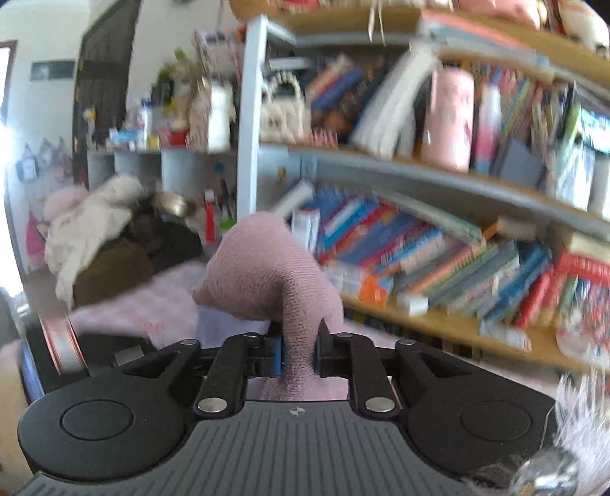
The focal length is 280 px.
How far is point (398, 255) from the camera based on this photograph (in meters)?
0.557

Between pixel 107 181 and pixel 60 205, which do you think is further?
pixel 107 181

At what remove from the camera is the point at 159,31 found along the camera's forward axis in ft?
3.206

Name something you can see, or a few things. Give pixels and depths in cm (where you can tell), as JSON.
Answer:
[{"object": "pink checked tabletop", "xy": [153, 305], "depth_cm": 54.8}, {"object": "bookshelf", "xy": [439, 179]}]

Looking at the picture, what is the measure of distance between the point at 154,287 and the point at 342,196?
1.571ft

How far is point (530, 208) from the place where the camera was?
0.501m

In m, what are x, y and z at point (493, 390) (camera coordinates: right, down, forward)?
(0.049, 0.034, 0.053)

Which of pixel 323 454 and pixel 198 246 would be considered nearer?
pixel 323 454

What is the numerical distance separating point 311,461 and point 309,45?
2.372 ft

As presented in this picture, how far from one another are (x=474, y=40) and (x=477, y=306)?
0.509m

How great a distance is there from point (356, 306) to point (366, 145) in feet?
1.021

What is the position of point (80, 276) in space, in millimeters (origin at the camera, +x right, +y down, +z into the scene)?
(-512, 50, 532)

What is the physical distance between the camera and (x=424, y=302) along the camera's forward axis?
52.3cm

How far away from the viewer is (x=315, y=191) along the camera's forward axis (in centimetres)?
62.9

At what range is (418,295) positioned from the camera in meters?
0.542

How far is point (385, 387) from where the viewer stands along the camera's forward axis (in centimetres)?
6.3

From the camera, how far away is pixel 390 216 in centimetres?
55.2
